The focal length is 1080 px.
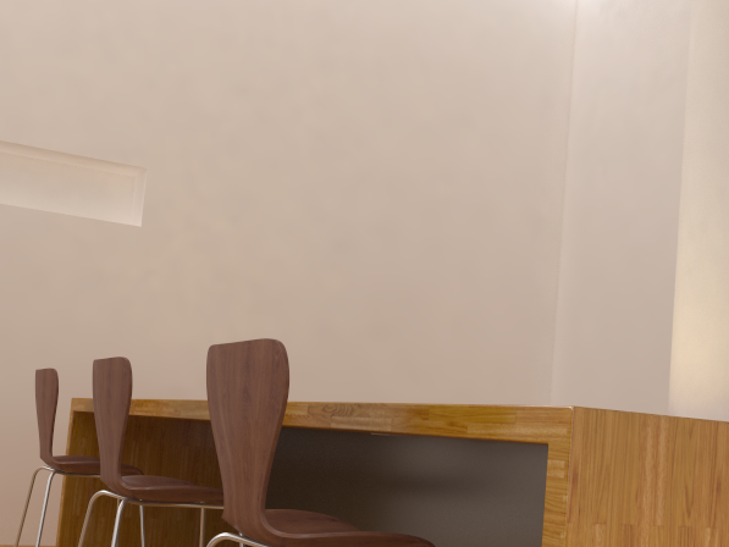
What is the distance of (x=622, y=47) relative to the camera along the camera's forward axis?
5578 millimetres

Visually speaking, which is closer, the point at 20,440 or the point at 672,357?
the point at 672,357

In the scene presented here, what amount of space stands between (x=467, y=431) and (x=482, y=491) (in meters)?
1.33

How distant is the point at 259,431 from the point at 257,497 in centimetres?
11

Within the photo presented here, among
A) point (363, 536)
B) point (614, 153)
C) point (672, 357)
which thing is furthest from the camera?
point (614, 153)

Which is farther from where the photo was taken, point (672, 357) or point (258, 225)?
point (258, 225)

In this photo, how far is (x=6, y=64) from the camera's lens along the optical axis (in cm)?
468

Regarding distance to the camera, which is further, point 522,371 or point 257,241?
point 522,371

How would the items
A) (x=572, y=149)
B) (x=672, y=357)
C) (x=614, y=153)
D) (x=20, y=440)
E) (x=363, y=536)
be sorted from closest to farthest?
(x=363, y=536), (x=672, y=357), (x=20, y=440), (x=614, y=153), (x=572, y=149)

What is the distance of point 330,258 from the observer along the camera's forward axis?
5.22m

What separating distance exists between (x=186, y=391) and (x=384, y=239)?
1.22 metres

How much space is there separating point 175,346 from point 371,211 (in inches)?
46.2

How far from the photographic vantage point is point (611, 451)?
4.42 ft

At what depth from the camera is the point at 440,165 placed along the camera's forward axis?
5534 mm

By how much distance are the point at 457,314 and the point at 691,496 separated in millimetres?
4094

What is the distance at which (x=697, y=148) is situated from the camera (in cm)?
235

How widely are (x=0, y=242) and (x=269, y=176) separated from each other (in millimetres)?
1217

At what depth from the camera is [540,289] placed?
5728 mm

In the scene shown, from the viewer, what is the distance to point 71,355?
4.66m

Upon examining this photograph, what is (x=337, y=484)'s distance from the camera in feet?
12.0

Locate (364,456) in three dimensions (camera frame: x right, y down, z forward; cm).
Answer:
(0, 59, 350)

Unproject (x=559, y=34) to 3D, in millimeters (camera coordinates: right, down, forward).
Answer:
(1070, -1304, 5941)

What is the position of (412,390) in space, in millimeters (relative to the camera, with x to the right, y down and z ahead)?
(236, 577, 5339)
